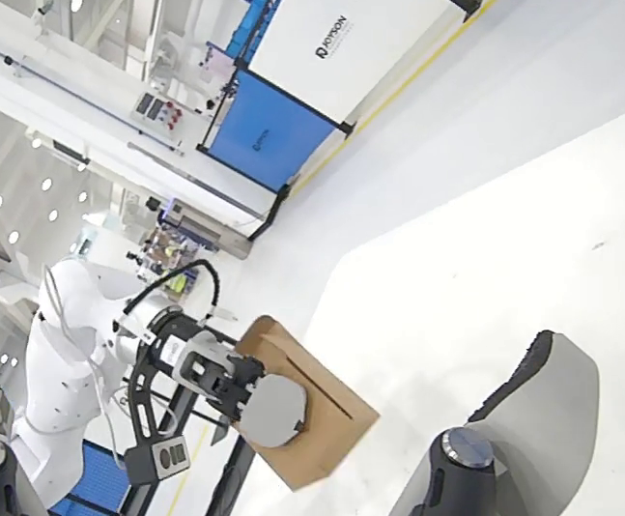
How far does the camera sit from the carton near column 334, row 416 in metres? 0.40 meters
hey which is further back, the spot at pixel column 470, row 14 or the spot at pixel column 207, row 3 The spot at pixel column 207, row 3
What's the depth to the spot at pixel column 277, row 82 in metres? 3.71 meters
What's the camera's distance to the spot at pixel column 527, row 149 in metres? 1.86 meters
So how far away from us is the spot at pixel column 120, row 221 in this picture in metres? 5.50 meters
